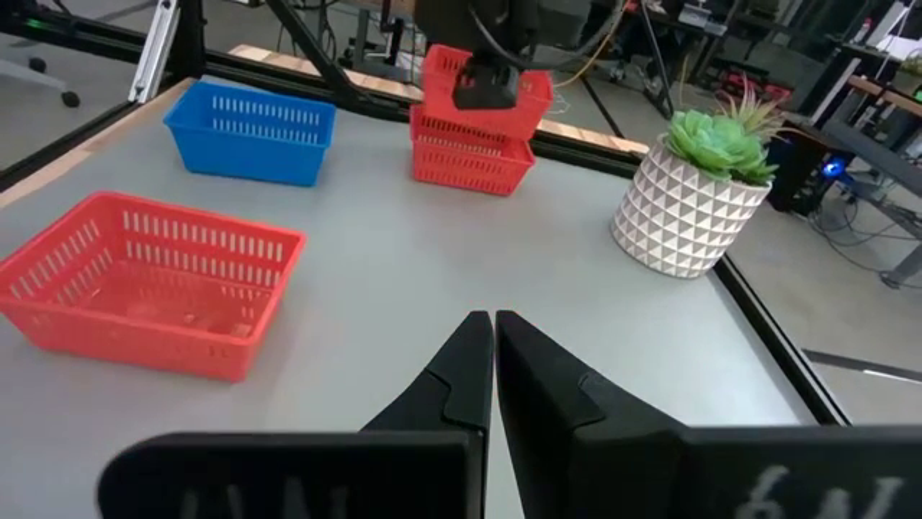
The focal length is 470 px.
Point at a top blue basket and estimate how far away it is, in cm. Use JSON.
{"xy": [228, 139], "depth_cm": 44.3}
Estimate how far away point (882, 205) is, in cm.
276.5
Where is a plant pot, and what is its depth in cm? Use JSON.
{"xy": [683, 214], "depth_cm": 48.7}
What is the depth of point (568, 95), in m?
3.600
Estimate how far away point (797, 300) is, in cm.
211.0
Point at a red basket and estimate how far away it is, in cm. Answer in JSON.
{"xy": [141, 286], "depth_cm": 34.1}
